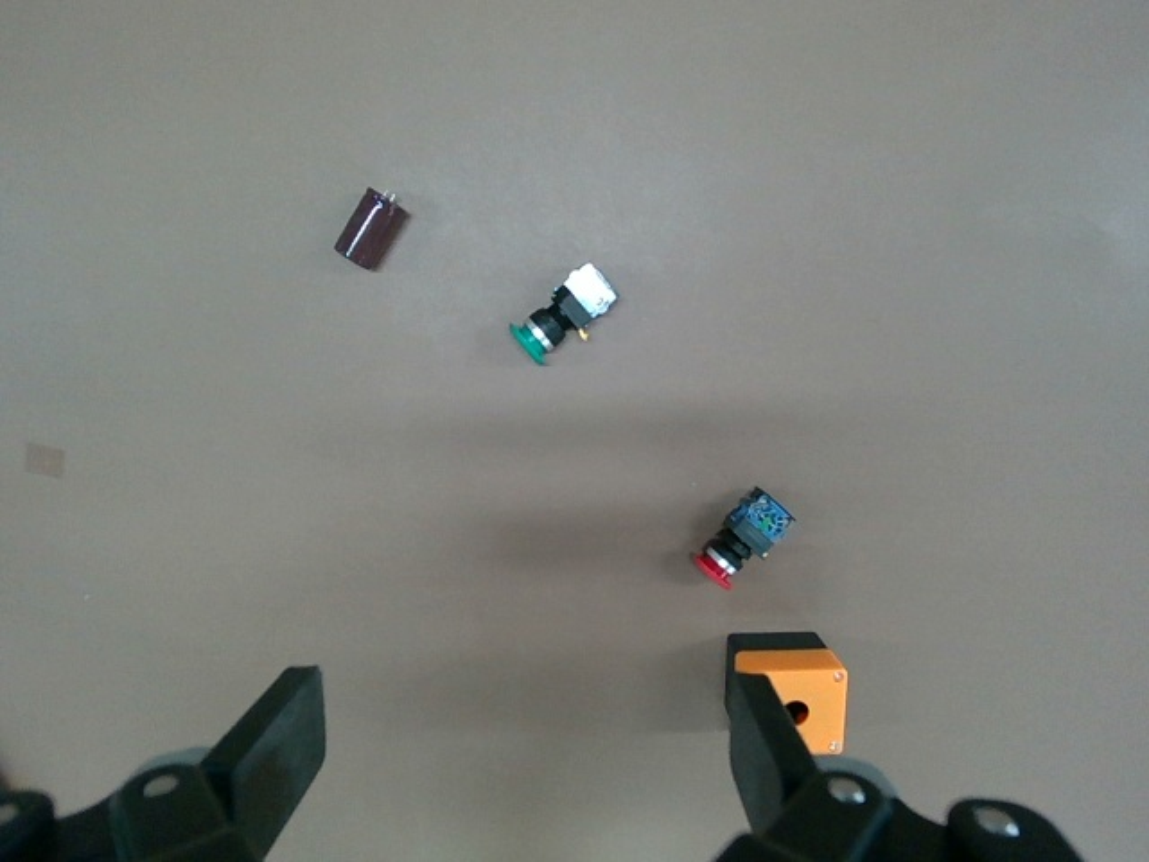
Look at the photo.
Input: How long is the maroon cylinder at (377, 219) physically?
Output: 5.5 centimetres
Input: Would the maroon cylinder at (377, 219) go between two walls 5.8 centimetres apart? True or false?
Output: true
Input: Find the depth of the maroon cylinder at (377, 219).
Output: 49.0 centimetres
